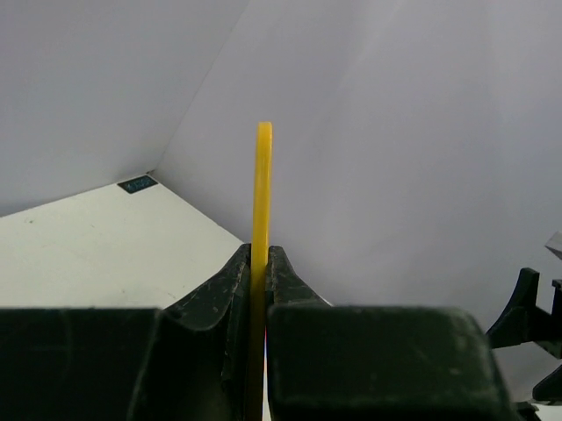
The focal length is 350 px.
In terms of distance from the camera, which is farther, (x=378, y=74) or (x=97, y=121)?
(x=378, y=74)

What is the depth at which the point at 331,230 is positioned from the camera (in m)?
0.772

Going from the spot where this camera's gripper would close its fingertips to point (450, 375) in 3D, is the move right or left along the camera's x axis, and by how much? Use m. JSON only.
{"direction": "right", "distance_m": 0.020}

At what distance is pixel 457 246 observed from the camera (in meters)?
0.725

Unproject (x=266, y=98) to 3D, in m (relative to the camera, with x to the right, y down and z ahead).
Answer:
(-0.016, -0.241, 0.719)

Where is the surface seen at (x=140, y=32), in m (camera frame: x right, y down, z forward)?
(-0.179, -0.242, 0.454)

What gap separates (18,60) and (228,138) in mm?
454

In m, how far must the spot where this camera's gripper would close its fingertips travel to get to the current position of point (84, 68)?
0.393

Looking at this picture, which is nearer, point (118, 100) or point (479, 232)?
point (118, 100)

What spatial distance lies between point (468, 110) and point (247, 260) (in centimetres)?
67.7

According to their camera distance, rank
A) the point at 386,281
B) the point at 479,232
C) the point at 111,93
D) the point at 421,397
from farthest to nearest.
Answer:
the point at 386,281, the point at 479,232, the point at 111,93, the point at 421,397

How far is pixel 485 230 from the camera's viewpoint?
27.66 inches

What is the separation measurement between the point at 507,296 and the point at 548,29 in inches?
20.25

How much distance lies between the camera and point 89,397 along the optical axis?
28mm

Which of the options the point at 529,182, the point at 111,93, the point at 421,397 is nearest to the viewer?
the point at 421,397

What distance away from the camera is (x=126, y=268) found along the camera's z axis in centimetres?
49.2

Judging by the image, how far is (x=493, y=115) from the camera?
2.084 ft

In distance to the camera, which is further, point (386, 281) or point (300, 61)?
point (386, 281)

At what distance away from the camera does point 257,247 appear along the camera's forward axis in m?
0.118

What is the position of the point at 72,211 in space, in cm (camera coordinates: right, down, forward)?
(-30.9, -0.3, 52.3)

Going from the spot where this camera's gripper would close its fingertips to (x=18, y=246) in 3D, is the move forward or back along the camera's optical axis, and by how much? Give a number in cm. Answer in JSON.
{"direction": "forward", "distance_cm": 26.6}

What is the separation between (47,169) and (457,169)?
2.319ft

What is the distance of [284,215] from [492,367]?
0.753m

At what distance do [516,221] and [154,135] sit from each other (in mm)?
749

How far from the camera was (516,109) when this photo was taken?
62.4 cm

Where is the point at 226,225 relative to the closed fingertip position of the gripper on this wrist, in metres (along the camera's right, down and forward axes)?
(-0.109, 0.011, 0.670)

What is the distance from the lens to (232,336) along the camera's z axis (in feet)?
0.240
